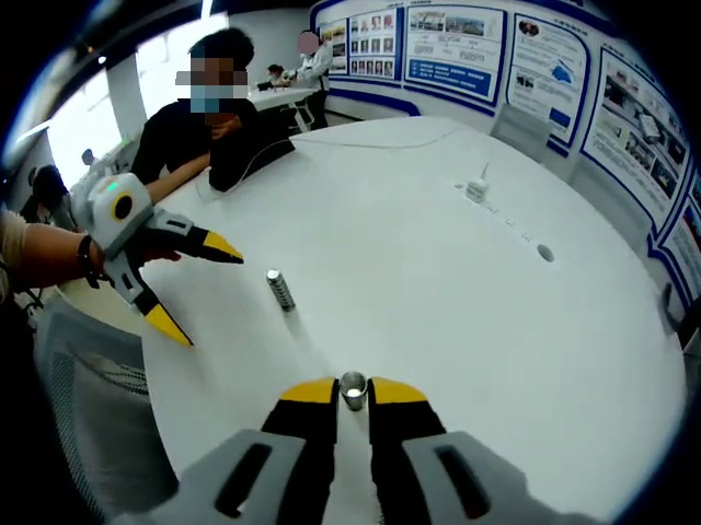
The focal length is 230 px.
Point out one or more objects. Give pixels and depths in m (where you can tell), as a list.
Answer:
- seated person [219, 109]
- spring [353, 384]: 0.122 m

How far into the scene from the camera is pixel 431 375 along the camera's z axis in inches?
7.56

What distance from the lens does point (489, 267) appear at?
0.900 ft

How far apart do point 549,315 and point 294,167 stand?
1.746 feet

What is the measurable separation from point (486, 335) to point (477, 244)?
14.3 centimetres

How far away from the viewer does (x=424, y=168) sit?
1.458 ft

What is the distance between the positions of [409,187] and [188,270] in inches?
15.33

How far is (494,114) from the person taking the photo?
1403mm

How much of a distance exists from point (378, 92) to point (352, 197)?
2983 mm

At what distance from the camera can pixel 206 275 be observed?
0.27m

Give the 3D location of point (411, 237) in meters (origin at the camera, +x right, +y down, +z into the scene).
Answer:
(0.078, -0.045, 0.307)

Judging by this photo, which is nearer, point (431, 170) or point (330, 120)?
point (431, 170)

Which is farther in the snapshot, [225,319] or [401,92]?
[401,92]

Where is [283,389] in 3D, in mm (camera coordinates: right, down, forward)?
(-65, 109, 184)

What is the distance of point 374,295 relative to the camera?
0.816ft

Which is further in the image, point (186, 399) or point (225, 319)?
point (225, 319)

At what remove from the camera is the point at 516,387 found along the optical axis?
0.17 metres

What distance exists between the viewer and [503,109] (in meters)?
1.18
